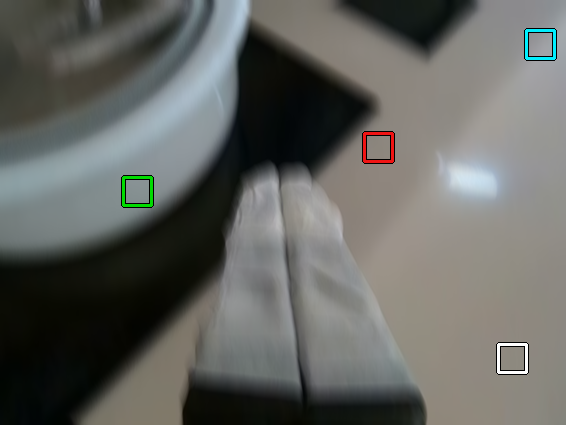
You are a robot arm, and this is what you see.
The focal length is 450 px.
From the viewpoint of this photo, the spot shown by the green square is 30.3 centimetres away.
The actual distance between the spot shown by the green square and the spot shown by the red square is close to 21.4 centimetres.
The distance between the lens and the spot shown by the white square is 32.2 centimetres.
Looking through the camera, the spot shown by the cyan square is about 48.4 centimetres away.
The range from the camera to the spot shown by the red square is 40.1 centimetres.
